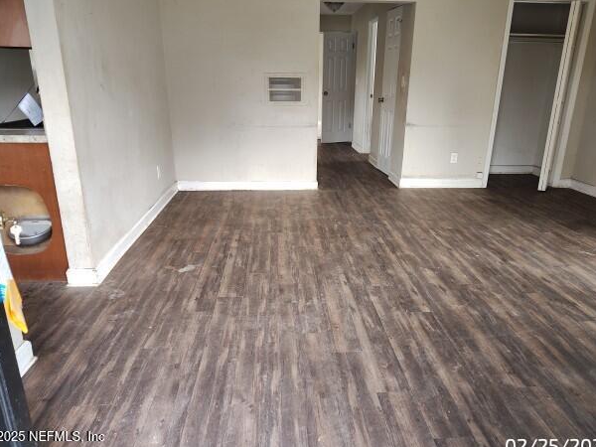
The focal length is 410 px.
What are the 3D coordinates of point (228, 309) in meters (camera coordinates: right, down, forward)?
(-0.43, 0.53, 2.58)

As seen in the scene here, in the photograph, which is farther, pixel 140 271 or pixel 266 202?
pixel 266 202

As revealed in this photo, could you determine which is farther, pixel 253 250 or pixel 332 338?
pixel 253 250

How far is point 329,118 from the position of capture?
871 centimetres

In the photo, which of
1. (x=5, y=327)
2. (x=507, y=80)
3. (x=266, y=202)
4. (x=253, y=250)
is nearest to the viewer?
(x=5, y=327)

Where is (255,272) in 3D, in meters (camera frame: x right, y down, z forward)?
(-0.31, 0.36, 3.06)

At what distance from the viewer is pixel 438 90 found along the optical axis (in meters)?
5.06

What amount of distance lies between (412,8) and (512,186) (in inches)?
104

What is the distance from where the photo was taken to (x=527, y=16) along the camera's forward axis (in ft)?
18.3

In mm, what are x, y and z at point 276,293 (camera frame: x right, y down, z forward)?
(-143, 468, 2773)

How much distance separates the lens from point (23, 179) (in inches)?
105

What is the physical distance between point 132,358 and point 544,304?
8.19 ft

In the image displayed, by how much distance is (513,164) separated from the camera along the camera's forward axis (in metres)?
6.18

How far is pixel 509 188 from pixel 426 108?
5.11 ft

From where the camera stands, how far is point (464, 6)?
15.7 feet

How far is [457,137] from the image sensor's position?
5235 millimetres

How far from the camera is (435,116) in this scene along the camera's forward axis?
5.16 metres

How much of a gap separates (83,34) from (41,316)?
1821 millimetres

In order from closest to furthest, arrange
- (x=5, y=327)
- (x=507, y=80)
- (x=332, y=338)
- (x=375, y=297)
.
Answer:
1. (x=5, y=327)
2. (x=332, y=338)
3. (x=375, y=297)
4. (x=507, y=80)

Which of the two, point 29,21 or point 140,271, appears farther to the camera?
point 140,271

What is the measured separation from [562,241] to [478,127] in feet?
6.73

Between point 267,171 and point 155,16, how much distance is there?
2121 mm

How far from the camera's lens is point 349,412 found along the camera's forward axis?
5.90 ft
